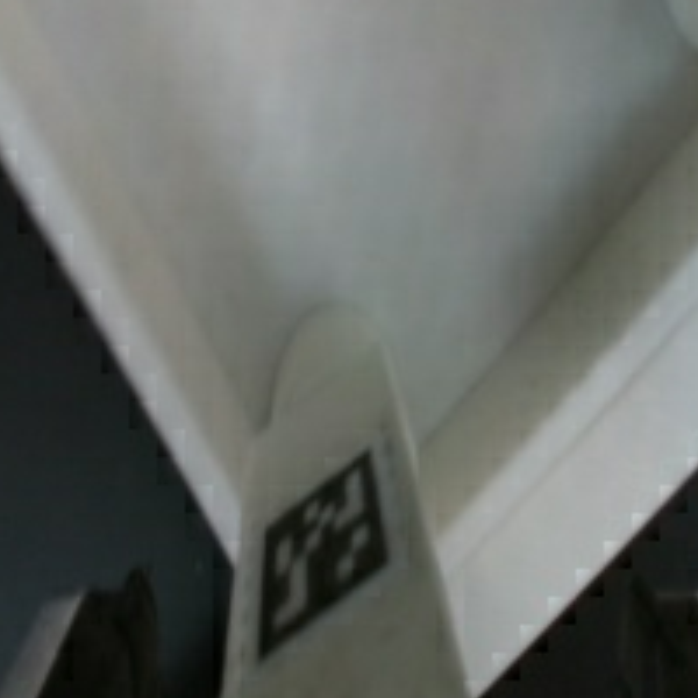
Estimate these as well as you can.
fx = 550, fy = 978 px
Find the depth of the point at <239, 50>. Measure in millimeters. Approx. 127mm.
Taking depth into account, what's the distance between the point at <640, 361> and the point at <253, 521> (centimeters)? Approx. 8.6cm.
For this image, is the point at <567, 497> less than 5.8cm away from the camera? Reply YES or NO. NO.
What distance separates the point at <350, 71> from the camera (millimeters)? Approx. 130mm.
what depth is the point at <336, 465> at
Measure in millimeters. Approx. 98mm.
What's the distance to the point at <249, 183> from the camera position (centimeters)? Approx. 13.4cm.
